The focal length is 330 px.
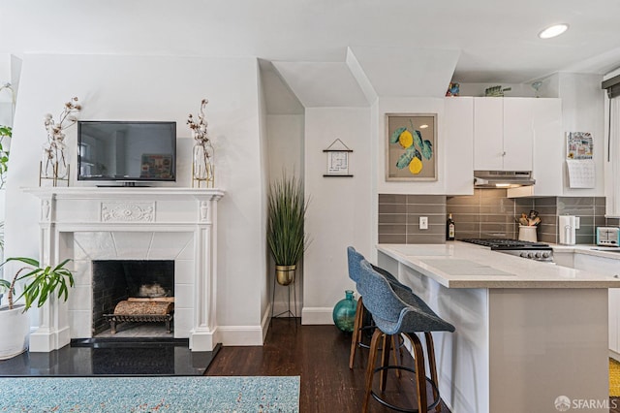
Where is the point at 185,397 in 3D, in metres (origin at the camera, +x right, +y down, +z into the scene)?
(-0.79, 1.20, 2.07)

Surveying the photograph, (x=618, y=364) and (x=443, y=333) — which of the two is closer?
(x=443, y=333)

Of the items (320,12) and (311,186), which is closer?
(320,12)

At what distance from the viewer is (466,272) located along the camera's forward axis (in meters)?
1.63

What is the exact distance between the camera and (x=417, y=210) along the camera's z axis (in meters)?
3.16

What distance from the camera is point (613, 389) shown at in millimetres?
2184

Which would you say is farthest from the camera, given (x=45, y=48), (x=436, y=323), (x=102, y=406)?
(x=45, y=48)

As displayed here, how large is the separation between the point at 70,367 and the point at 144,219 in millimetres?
1192

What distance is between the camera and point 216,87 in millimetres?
2953

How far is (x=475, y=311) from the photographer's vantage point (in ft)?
5.40

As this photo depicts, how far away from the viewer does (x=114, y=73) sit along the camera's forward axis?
2.92 meters

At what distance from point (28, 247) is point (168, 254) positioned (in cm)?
120

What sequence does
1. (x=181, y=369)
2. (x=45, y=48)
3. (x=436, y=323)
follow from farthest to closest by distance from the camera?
(x=45, y=48), (x=181, y=369), (x=436, y=323)

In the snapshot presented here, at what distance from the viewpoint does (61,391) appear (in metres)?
2.13

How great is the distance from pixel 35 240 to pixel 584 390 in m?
3.91

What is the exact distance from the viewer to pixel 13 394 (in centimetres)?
209

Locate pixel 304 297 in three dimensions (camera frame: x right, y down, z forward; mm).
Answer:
(-56, 953, 3447)

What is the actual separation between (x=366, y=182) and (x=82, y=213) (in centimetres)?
264

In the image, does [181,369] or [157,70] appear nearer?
[181,369]

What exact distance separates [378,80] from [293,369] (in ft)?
8.35

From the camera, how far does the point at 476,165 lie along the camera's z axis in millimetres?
3111

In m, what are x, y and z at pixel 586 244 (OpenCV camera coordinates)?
(2.67, 0.37, 3.16)

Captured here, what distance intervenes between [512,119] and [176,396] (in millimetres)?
3588
